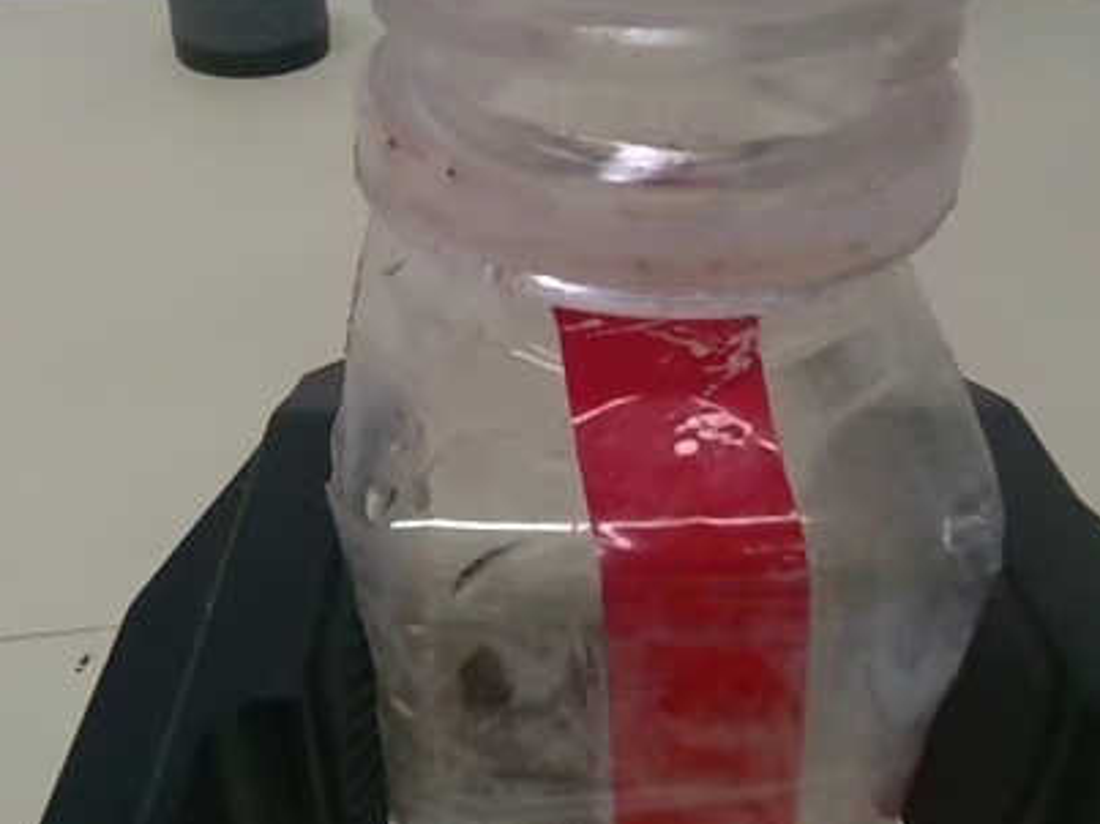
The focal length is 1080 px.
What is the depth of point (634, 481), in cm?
6.1
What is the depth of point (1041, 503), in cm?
7.0
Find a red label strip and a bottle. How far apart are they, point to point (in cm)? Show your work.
Red label strip: at (705, 582), depth ≈ 5.9 cm
Bottle: at (670, 508), depth ≈ 6.0 cm
Gap in the image plane ≈ 0.4 cm
Depth gap = 6.0 − 5.9 = 0.1 cm
Distance = √(gap in the image plane² + depth gap²) = √(0.4² + 0.1²) = 0.4 cm
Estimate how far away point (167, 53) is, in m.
0.431
